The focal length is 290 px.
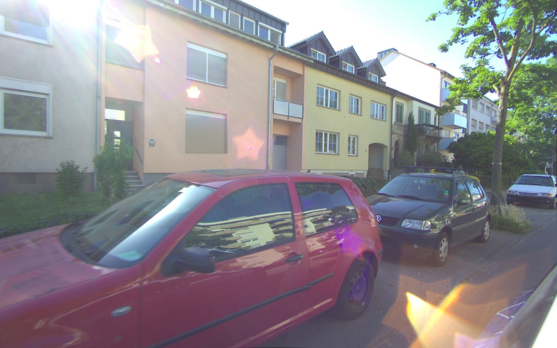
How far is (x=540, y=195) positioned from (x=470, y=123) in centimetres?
3219

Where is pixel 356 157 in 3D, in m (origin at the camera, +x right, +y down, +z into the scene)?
(6.34, -1.02, 22.19)

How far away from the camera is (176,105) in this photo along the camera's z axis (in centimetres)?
1303

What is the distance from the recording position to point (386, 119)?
2490 cm

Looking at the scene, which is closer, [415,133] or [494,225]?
[494,225]

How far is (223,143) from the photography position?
48.9 ft

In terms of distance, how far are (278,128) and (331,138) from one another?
4.24 metres

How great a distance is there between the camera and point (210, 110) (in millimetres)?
14172

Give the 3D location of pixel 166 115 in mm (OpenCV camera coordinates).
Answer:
(-4786, -2362, 12767)

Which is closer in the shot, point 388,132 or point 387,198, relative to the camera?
point 387,198

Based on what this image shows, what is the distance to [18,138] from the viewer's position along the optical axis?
9.68m

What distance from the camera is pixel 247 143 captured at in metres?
15.6

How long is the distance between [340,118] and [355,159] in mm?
3440

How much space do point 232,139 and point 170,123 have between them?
326 centimetres

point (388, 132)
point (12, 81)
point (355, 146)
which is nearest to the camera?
point (12, 81)

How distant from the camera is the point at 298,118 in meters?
18.1

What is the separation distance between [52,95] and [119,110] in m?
3.04

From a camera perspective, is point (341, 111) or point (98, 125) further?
point (341, 111)

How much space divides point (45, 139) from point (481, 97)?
53.9 feet

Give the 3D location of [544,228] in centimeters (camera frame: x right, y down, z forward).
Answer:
(721, 148, 769)

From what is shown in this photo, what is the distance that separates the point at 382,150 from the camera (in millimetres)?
26268

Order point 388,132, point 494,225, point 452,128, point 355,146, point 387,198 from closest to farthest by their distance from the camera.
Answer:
point 387,198, point 494,225, point 355,146, point 388,132, point 452,128

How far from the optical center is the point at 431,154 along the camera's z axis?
2721cm
